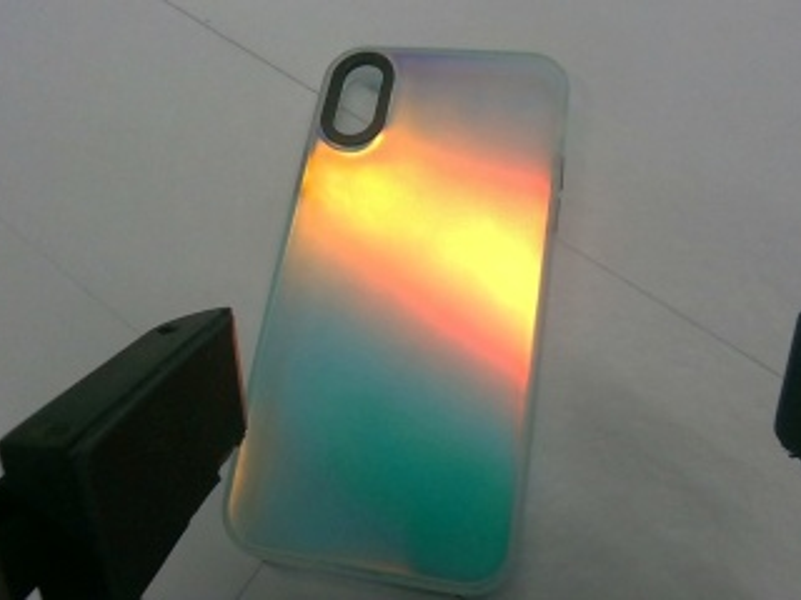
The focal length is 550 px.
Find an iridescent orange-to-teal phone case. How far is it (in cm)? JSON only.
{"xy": [411, 326], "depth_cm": 15.2}
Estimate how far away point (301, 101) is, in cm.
17.4
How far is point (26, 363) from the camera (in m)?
0.16
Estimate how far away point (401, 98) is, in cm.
17.1
